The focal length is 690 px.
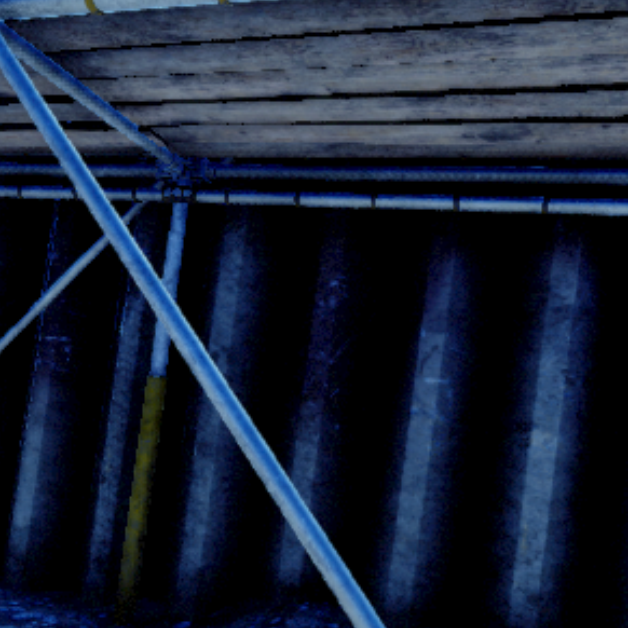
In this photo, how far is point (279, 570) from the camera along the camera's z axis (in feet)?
9.89

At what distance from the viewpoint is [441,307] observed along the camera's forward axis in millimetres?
3001

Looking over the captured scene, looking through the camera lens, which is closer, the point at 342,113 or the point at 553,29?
the point at 553,29

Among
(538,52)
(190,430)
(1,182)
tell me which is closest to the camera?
(538,52)

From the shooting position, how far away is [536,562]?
270cm

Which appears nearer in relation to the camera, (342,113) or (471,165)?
(342,113)

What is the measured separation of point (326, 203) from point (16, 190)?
1.71m

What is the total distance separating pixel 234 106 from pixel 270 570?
1998 millimetres

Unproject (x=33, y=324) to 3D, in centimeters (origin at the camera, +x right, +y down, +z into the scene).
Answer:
(-157, 8, 384)

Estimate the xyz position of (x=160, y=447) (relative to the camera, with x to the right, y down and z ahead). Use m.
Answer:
(-0.78, 0.69, 3.44)

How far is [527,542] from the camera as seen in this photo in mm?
2719

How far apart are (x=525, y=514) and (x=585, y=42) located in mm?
1729

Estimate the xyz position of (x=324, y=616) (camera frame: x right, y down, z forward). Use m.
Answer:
(0.04, 1.30, 2.82)

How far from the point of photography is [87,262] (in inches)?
140

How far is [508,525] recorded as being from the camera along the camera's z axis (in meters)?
2.79

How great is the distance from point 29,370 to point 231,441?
52.9 inches

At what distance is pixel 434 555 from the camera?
2.88 meters

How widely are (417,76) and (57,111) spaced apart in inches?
61.3

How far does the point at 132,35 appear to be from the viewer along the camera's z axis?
2.23m

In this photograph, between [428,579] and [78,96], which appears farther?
[428,579]

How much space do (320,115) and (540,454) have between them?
1577 mm

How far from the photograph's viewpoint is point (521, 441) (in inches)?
111

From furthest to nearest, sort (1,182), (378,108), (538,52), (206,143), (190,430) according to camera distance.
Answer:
(1,182) > (190,430) > (206,143) > (378,108) > (538,52)
